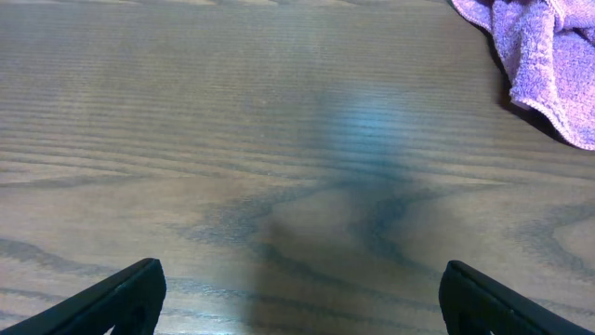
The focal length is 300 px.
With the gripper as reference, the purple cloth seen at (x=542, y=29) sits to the right.
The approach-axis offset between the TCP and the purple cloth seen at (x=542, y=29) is 18 cm.
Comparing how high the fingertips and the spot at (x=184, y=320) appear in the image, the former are higher.
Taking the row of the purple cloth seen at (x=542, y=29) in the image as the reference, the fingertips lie below it.
